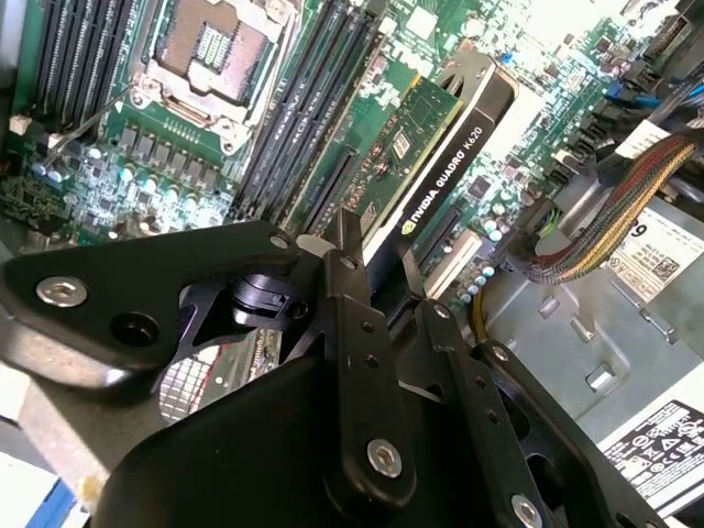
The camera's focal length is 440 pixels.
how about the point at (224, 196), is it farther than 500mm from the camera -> Nope
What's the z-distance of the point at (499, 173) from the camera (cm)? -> Around 28.4cm
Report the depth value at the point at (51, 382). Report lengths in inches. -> Around 2.4in
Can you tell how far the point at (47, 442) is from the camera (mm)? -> Around 60mm
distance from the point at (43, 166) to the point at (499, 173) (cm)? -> Around 28.6cm
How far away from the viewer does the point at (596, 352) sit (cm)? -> Around 22.4cm
